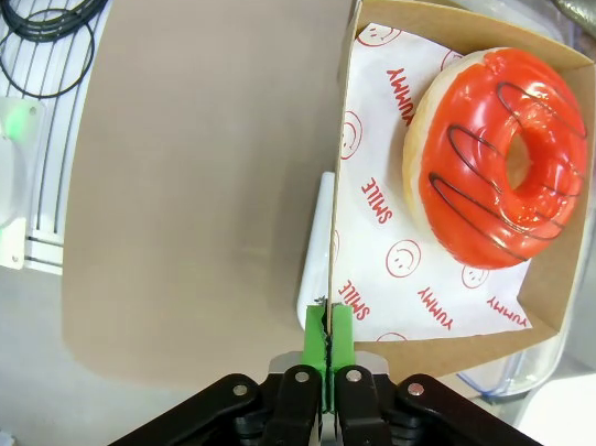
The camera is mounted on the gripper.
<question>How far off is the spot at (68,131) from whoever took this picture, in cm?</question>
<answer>The distance from the camera to the spot at (68,131) is 48.1 centimeters.</answer>
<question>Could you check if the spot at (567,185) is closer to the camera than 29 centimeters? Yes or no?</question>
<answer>yes</answer>
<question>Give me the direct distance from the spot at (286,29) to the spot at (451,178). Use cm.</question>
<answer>A straight line from the spot at (286,29) to the spot at (451,178) would be 30.1 centimeters long.</answer>
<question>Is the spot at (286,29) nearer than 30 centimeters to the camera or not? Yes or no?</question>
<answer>no</answer>
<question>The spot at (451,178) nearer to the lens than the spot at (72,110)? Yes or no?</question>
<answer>yes</answer>
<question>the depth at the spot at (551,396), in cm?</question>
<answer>From the lens, the spot at (551,396) is about 58.0 centimeters away.</answer>
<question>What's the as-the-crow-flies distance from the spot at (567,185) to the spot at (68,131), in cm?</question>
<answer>In the real scene, the spot at (567,185) and the spot at (68,131) are separated by 56.0 centimeters, point to point.</answer>
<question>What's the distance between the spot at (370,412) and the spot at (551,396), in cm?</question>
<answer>The distance from the spot at (370,412) to the spot at (551,396) is 71.8 centimeters.</answer>
